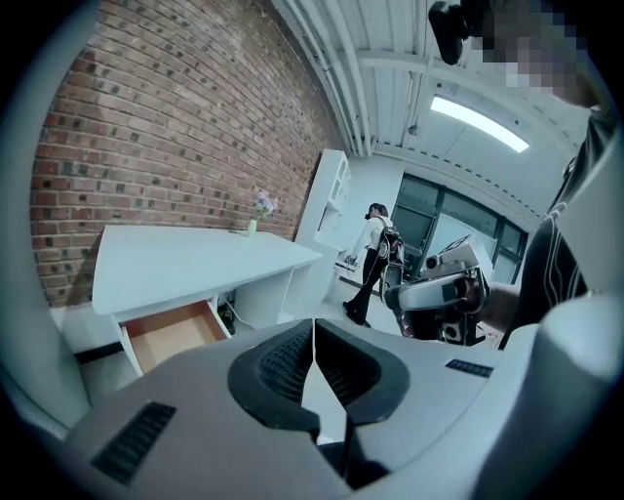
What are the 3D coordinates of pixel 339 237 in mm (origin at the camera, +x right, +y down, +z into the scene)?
(593, -243, 3054)

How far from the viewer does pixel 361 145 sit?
2.359 meters

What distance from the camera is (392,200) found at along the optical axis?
8.885ft

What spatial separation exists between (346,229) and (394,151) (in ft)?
6.681

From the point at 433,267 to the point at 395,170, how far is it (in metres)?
3.379

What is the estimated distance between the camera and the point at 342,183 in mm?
2129

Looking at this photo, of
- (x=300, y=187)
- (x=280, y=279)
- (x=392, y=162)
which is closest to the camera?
(x=280, y=279)

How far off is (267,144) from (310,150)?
2.565 ft

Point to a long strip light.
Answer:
[477, 122]

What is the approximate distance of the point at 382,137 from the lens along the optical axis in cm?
245.0

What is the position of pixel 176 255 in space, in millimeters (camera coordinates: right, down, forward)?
(-509, 23, 442)

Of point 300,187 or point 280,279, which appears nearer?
point 280,279

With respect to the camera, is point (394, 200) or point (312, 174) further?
point (394, 200)

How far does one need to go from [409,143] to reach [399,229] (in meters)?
1.861

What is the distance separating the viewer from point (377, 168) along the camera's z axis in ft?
9.079

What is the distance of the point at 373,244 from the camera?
1644 mm

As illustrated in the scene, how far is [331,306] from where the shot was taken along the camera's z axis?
204.9cm

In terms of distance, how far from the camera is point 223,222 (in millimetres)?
1022
